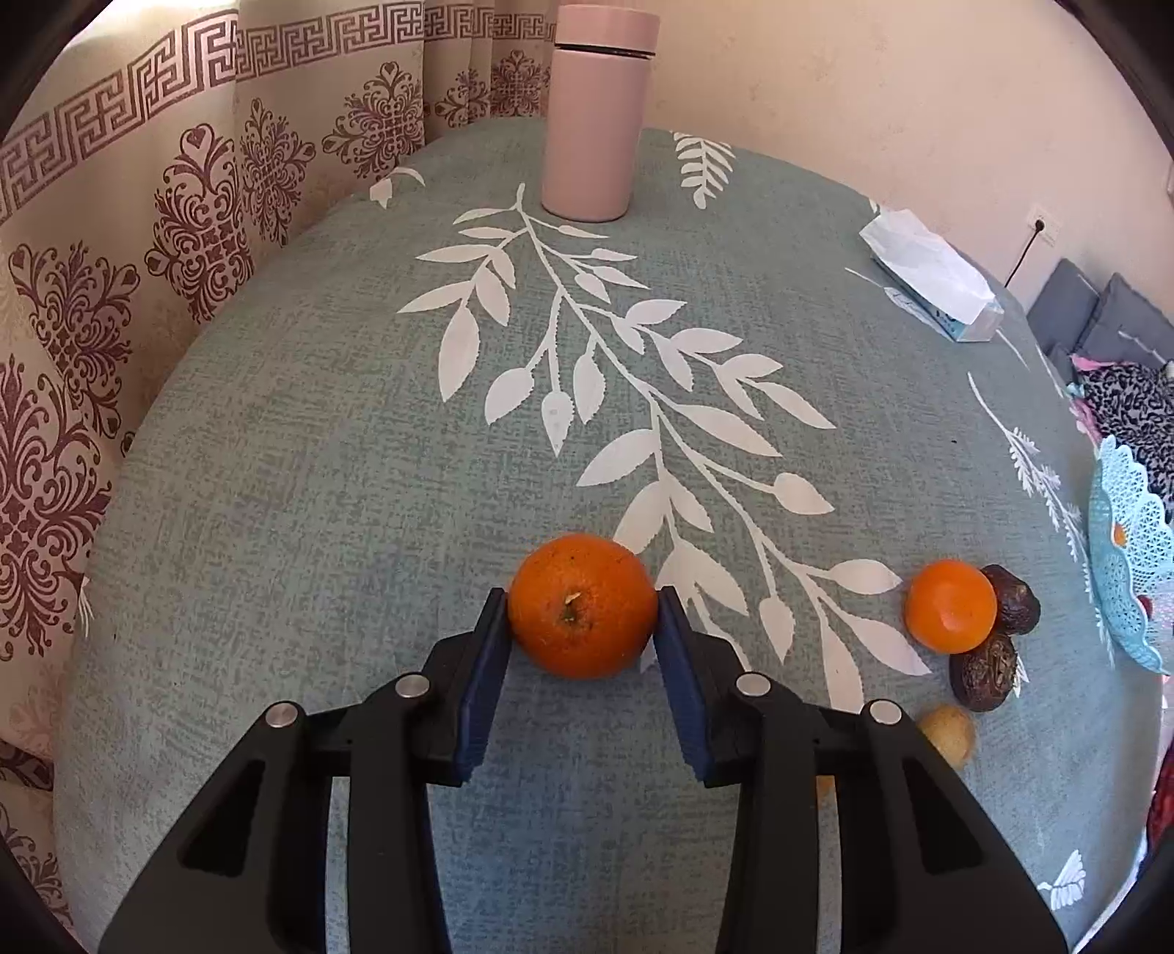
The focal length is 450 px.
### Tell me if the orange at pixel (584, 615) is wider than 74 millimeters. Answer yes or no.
No.

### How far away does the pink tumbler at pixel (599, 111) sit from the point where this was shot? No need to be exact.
Around 21 centimeters.

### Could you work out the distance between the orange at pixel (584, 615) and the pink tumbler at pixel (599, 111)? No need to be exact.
Around 28 centimeters.

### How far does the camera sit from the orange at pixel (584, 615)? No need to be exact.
Around 10 centimeters.

